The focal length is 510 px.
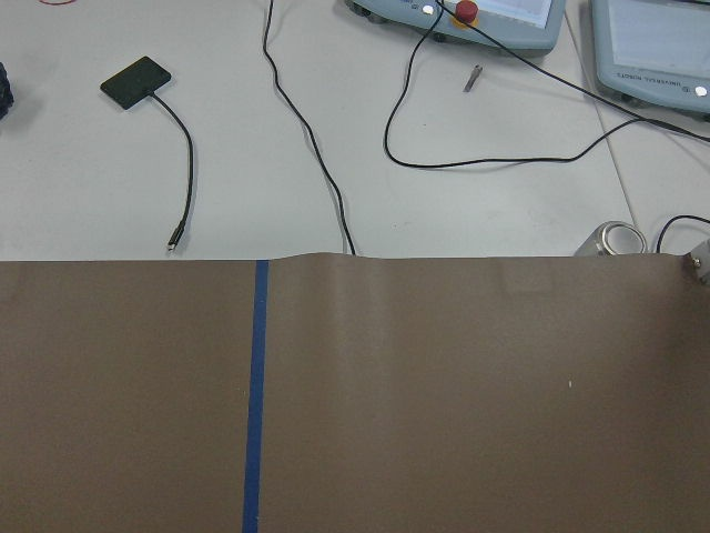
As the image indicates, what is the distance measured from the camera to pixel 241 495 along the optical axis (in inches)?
13.64

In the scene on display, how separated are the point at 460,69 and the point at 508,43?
68 millimetres

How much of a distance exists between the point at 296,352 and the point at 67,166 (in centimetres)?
38.7

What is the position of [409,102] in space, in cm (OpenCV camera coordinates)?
(7.0, -21.2, 65.8)

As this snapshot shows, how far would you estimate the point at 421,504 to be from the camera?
35.0cm

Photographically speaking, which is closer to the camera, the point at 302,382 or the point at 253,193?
the point at 302,382

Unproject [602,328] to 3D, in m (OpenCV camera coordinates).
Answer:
(0.200, 0.048, 0.415)

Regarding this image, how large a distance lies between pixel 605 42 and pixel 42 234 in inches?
28.61

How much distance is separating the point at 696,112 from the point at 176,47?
689mm

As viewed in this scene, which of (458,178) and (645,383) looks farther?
(458,178)

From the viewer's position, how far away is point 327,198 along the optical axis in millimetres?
587

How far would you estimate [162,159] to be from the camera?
597 mm

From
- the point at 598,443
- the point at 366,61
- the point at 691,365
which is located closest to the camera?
the point at 598,443

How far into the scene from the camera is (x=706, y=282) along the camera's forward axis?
43.1 centimetres

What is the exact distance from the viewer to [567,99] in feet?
2.216

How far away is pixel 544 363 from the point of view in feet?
1.310

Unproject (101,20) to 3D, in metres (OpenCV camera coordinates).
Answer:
(-0.344, -0.337, 0.696)

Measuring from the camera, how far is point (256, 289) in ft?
1.361

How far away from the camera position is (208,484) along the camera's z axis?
348 mm

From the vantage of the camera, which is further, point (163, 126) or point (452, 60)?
point (452, 60)

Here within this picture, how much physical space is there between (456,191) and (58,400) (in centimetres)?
44.5

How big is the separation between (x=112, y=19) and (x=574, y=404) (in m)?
0.733

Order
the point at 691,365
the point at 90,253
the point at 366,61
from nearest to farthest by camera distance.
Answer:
the point at 691,365 → the point at 90,253 → the point at 366,61
